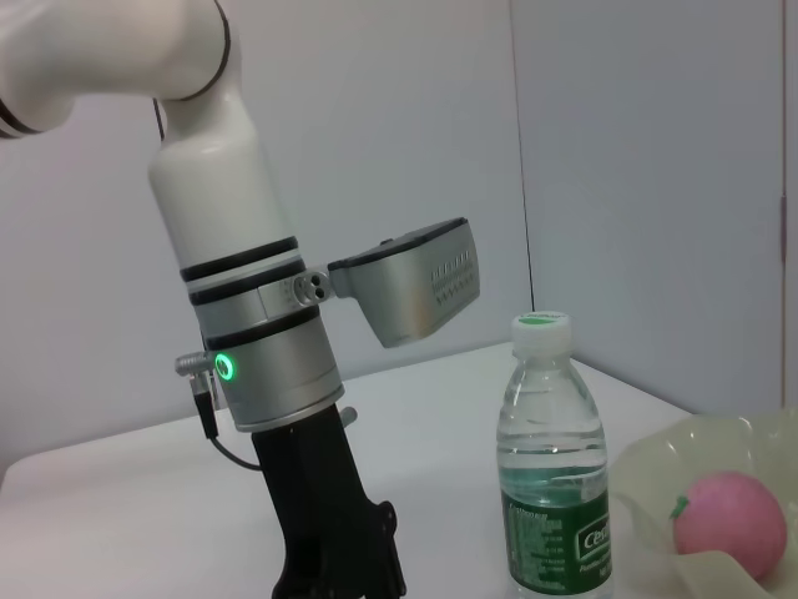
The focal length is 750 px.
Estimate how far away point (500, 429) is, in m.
0.42
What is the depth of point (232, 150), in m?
0.34
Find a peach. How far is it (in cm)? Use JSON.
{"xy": [730, 525], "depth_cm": 43.3}
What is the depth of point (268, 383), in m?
0.34
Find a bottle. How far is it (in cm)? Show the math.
Position in the image: (555, 474)
Endpoints: (496, 459), (606, 453)
Span in the image = √((606 − 496)² + (459 − 453)²) = 110 px
Actual span ≈ 5.9 cm
Depth = focal length × actual span ÷ span in the image = 750 × 5.9 ÷ 110 = 40.2 cm
